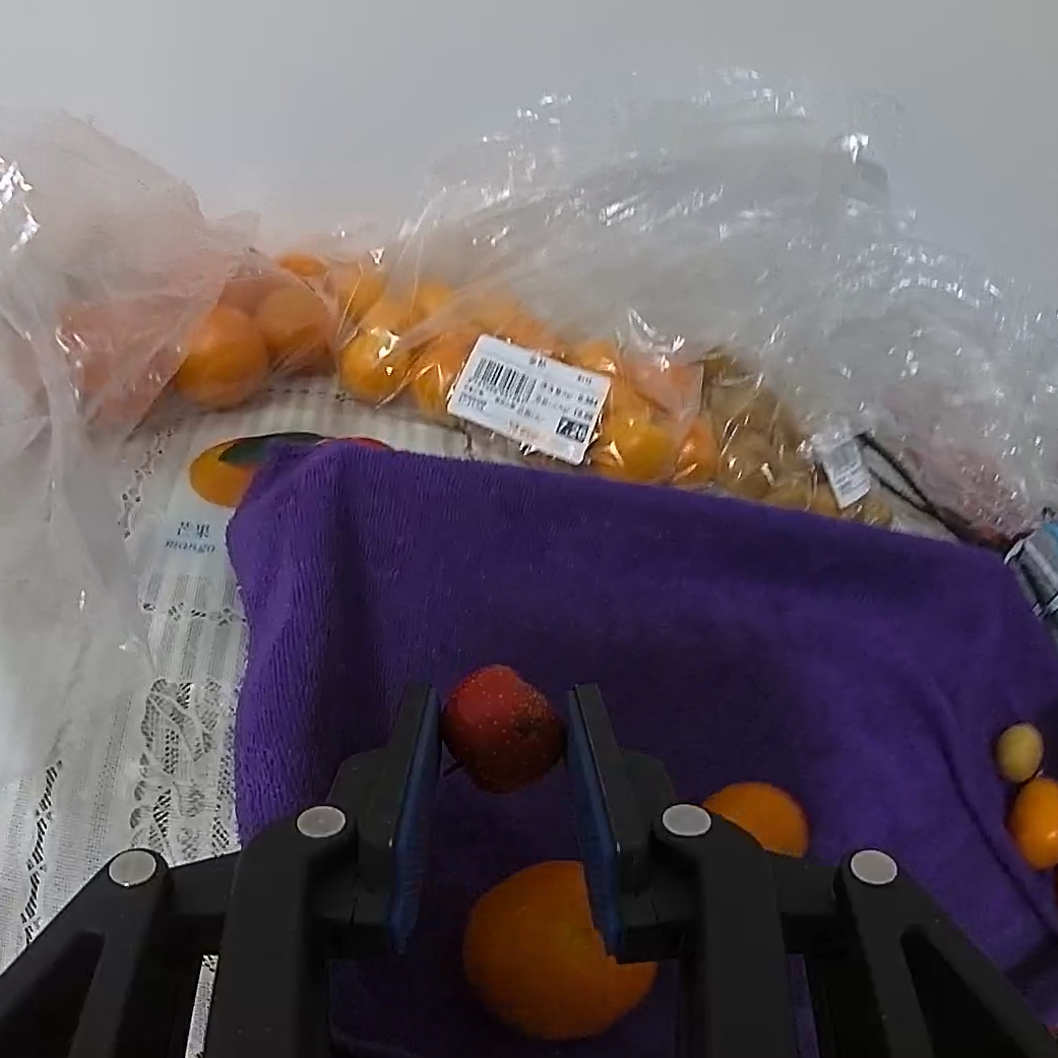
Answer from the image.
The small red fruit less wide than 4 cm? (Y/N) Y
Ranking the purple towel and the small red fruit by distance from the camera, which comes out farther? the purple towel
